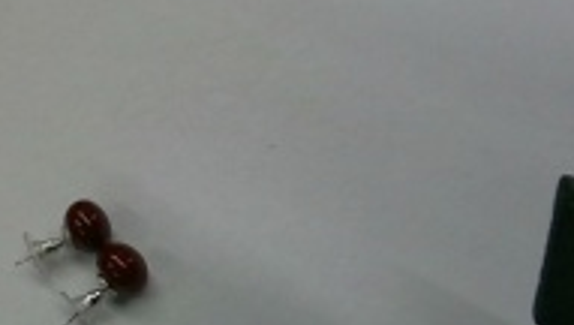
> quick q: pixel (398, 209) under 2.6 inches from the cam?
no
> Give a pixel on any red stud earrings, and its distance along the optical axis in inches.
(121, 269), 5.0 inches
